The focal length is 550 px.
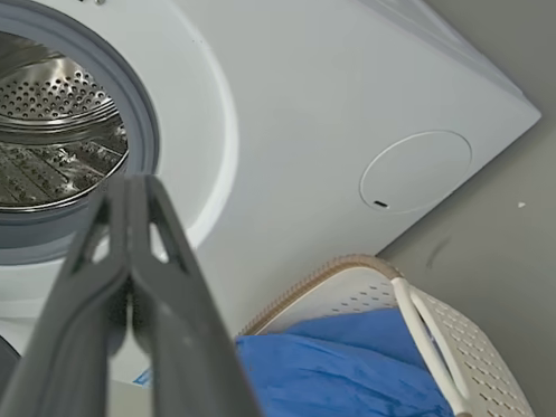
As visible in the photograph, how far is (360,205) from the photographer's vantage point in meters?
0.65

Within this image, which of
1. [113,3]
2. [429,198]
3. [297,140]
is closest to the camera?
[113,3]

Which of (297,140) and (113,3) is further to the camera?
(297,140)

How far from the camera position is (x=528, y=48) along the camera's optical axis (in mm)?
698

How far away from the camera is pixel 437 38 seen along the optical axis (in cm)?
53.8

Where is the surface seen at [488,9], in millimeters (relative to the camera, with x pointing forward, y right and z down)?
(758, 254, -250)

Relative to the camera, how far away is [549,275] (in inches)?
23.83

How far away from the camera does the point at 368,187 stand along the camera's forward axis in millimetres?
628

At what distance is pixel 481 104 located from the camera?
58.8cm

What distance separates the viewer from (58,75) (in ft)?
2.71

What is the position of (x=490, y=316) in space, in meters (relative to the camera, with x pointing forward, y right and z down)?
(0.632, 0.202, 0.105)

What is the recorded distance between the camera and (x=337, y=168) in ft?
1.96

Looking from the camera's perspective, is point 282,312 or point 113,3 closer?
point 113,3

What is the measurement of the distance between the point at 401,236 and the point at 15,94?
0.61 meters

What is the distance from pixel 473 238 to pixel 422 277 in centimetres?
7.1

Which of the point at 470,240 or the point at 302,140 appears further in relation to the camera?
the point at 470,240

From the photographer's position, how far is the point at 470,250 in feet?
2.21

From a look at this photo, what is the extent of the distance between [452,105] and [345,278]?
0.20 m

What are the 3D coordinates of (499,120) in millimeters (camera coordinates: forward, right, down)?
(608, 208, -88)

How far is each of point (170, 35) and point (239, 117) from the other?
10.4 centimetres

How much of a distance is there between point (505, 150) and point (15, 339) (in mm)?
610

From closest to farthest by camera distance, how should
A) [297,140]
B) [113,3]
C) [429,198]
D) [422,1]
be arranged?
[113,3] < [297,140] < [429,198] < [422,1]

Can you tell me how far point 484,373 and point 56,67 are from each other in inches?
27.12
